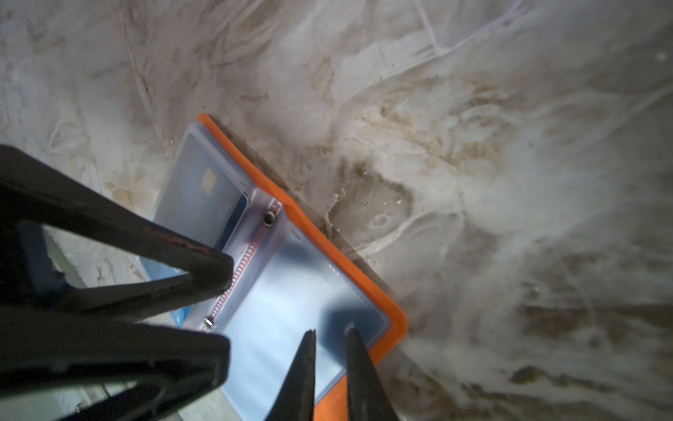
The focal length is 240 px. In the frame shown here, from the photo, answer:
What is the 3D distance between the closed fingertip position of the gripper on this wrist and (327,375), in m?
0.02

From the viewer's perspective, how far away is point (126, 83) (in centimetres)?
16.7

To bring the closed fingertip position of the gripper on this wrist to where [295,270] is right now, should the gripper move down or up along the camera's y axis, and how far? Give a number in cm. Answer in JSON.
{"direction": "up", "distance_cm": 2.4}

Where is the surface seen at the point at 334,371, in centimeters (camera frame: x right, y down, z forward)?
(0.1, 6.5, 10.1)

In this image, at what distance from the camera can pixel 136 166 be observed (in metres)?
0.17

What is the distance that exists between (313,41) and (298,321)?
116mm

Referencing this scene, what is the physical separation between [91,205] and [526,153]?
0.14 metres

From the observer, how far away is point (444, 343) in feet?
0.28

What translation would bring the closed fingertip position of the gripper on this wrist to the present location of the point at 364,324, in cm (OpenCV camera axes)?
(1.4, -0.7, 0.1)

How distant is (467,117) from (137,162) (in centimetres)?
20.1

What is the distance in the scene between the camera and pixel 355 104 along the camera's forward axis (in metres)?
0.10

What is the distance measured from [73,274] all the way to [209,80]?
23.1 centimetres

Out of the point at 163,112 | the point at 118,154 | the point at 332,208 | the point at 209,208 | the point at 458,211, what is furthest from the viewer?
the point at 118,154

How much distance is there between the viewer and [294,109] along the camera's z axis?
109 millimetres

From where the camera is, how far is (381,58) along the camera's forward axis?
0.09 m

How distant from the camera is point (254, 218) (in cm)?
11.1

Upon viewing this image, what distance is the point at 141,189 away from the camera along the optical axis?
166 mm

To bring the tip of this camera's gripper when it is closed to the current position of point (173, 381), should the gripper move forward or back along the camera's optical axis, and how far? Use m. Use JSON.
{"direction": "back", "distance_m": 0.038}

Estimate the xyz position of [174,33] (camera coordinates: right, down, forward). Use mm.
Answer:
(-95, -99, 142)

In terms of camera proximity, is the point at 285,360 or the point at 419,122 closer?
the point at 419,122

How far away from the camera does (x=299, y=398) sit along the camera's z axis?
0.06 m

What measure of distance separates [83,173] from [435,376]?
0.29m

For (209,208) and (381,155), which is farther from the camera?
(209,208)

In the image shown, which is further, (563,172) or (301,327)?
(301,327)

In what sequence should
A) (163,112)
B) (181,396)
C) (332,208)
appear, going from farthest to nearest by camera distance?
(163,112) > (332,208) > (181,396)

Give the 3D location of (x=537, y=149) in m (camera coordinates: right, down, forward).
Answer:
(0.063, -0.017, 0.073)

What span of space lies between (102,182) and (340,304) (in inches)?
8.51
